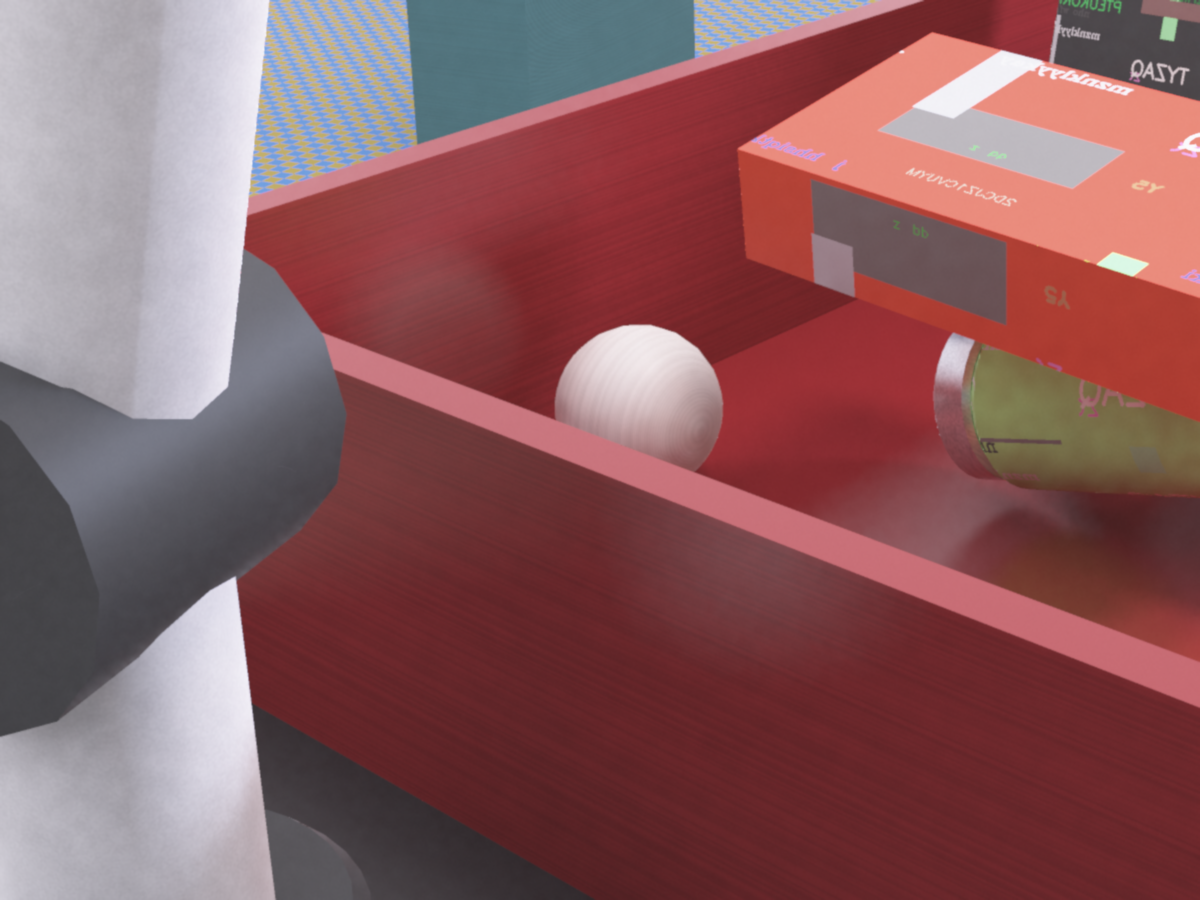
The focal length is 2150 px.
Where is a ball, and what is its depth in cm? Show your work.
Position in the image: (644, 394)
Opposite edges: (571, 360), (721, 416)
Span in the image = √((721 - 571)² + (416 - 360)²) = 160 px
True span ≈ 5.3 cm
Distance = focal length × true span / span in the image = 2150 × 5.3 / 160 = 71.2 cm
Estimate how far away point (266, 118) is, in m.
3.43
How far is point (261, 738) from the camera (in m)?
0.61
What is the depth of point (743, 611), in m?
0.46
